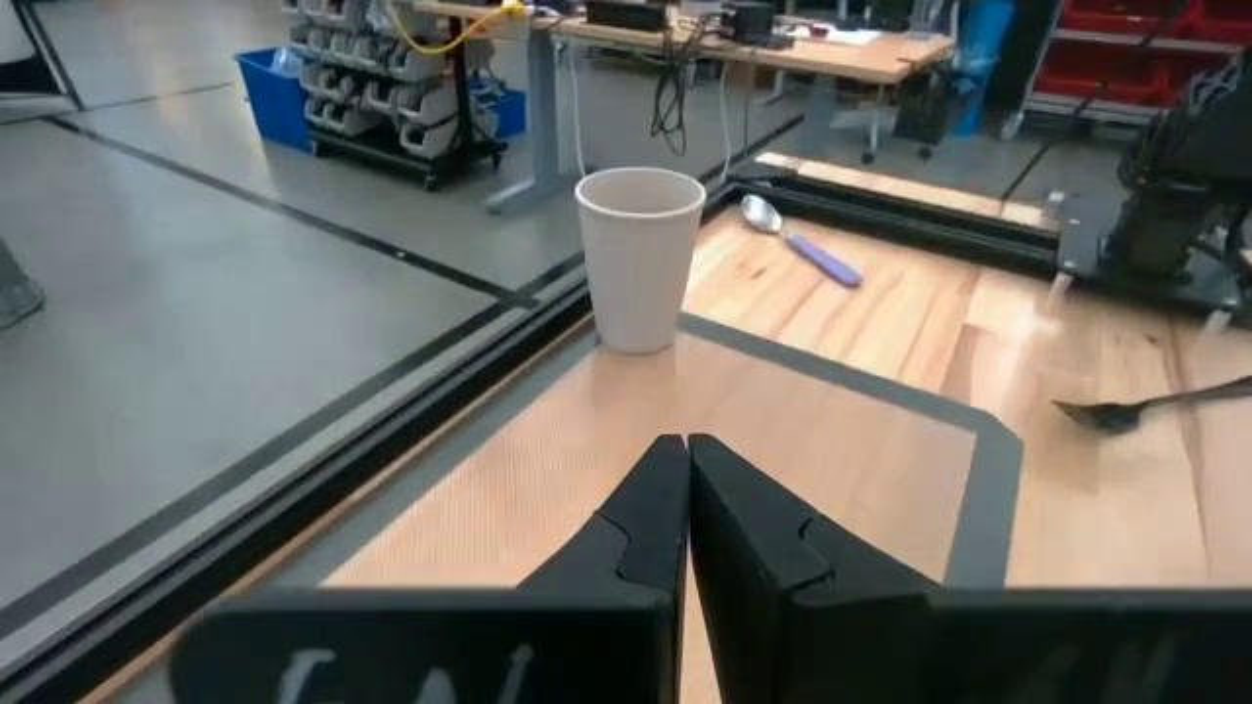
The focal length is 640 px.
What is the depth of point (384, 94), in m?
2.86
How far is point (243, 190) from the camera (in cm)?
286.5
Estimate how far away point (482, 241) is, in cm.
250.2
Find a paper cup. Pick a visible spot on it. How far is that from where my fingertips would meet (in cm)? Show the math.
Where the fingertips would meet: pixel (690, 468), depth ≈ 11.0 cm
Paper cup: pixel (640, 241), depth ≈ 38.4 cm
Forward = object depth - fingertip depth = 38.4 - 11.0 = 27.4 cm
Right of the fingertips ≈ -0.5 cm
Down from the fingertips ≈ -8.9 cm
Total distance = √(forward² + right² + down²) = √(27.4² + (-0.5)² + (-8.9)²) = 28.8 cm
